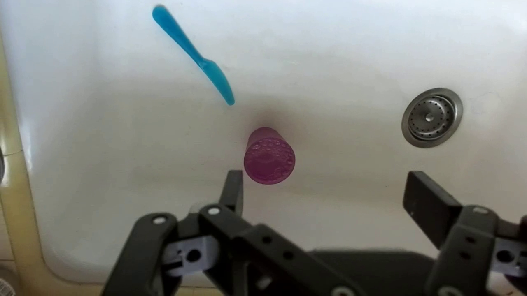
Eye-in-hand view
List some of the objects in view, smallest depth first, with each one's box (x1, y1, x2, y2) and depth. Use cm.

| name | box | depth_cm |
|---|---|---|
| blue plastic knife | [152, 5, 235, 106] | 42.4 |
| purple plastic cup | [244, 127, 296, 185] | 44.3 |
| metal sink strainer | [401, 88, 462, 148] | 53.5 |

